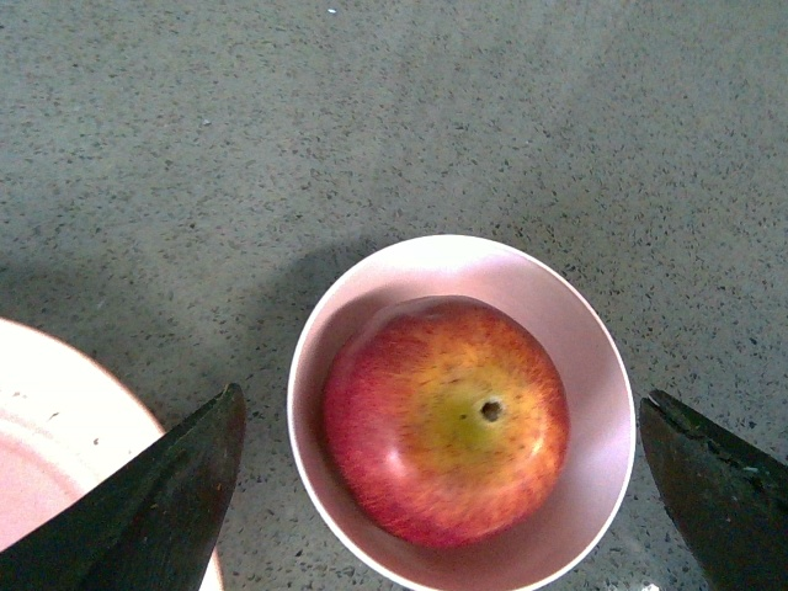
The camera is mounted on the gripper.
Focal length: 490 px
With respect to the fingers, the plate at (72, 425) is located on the left.
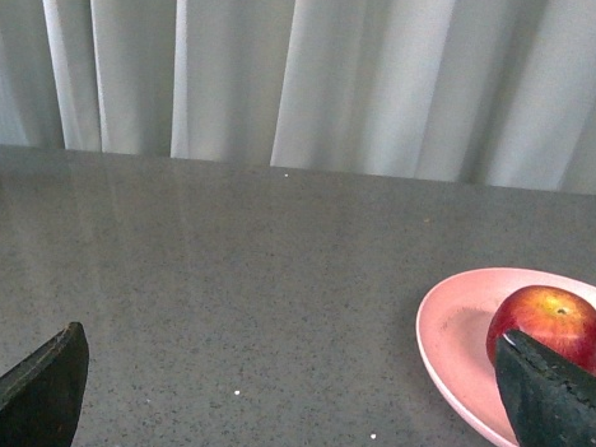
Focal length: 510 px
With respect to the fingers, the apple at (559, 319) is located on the right.
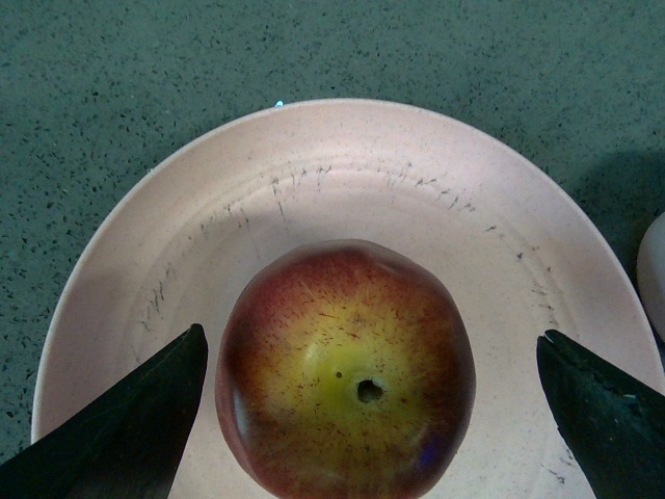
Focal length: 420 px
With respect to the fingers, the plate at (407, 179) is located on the right.
